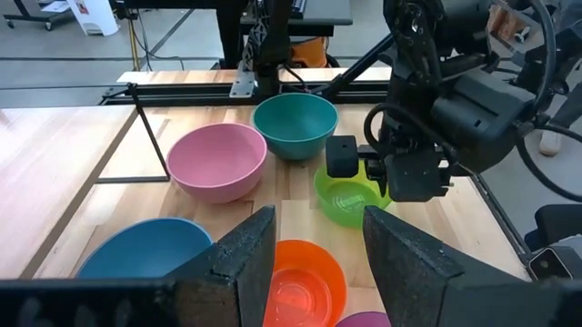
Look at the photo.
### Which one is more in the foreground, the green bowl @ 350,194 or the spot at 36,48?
The green bowl @ 350,194 is closer.

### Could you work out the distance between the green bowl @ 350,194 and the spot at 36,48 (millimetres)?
Around 4022 mm, point to point.

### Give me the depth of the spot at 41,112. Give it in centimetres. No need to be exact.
About 40 cm.

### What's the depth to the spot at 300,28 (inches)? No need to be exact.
It's 38 in away.

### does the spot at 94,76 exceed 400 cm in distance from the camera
no

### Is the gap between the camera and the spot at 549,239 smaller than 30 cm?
no

